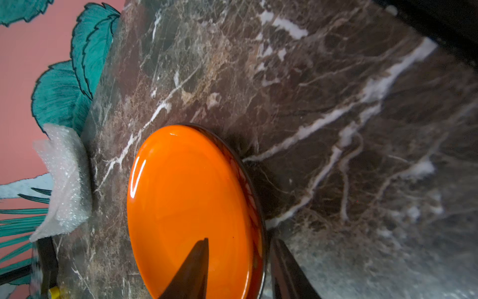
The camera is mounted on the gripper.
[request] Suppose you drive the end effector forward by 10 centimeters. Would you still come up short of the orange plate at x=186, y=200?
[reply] nope
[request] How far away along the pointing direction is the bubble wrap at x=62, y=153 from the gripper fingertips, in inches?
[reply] 7.5 inches
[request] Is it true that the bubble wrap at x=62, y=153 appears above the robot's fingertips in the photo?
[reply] yep
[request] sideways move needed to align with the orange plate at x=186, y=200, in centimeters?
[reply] left 4.5 centimeters
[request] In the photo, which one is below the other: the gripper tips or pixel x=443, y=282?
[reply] pixel x=443, y=282
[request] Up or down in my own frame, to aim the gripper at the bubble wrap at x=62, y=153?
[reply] down
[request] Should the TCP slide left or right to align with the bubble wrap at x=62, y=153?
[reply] left
